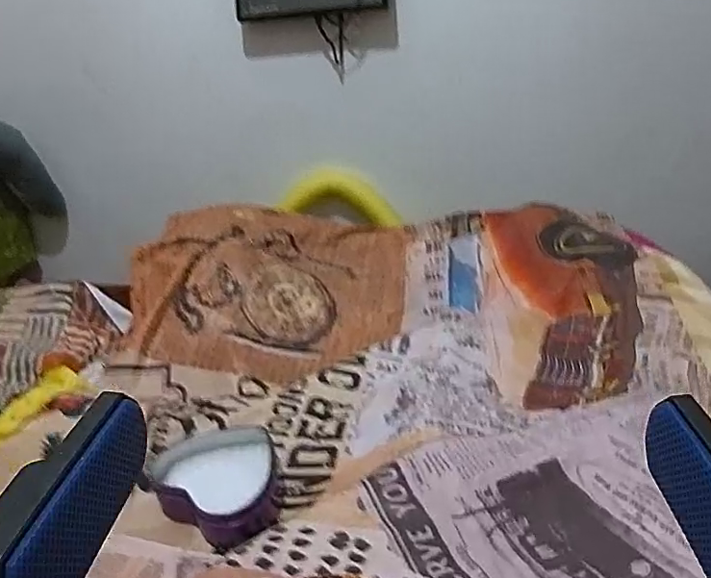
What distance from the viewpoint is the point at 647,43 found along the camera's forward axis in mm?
1324

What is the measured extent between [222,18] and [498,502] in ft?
4.848

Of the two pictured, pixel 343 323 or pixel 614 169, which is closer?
pixel 343 323

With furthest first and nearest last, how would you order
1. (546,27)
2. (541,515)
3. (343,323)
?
1. (546,27)
2. (343,323)
3. (541,515)

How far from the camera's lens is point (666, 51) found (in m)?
1.322

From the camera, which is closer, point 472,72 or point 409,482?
point 409,482

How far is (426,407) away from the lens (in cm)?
47.8

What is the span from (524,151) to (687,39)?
557mm

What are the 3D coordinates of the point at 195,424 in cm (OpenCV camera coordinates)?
(-14.4, 12.4, 51.5)

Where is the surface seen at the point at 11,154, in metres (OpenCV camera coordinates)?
(-1.039, -0.377, 1.533)

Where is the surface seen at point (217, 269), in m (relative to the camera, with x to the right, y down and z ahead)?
(-0.185, -0.024, 0.786)

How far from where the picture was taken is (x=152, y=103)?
1.596 metres

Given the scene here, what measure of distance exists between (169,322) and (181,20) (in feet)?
3.658

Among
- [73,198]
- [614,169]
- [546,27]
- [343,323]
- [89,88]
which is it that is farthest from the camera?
[73,198]

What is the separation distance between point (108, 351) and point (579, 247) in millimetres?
881

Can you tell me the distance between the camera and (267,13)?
1.382 metres

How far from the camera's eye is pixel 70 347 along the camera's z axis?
3.490ft

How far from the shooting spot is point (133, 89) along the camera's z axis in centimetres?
158.8

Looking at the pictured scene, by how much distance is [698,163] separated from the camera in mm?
1429

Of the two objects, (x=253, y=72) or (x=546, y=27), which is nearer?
(x=546, y=27)

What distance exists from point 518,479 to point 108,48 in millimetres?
1658

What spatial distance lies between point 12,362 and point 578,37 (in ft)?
4.961

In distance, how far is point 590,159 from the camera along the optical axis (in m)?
1.479
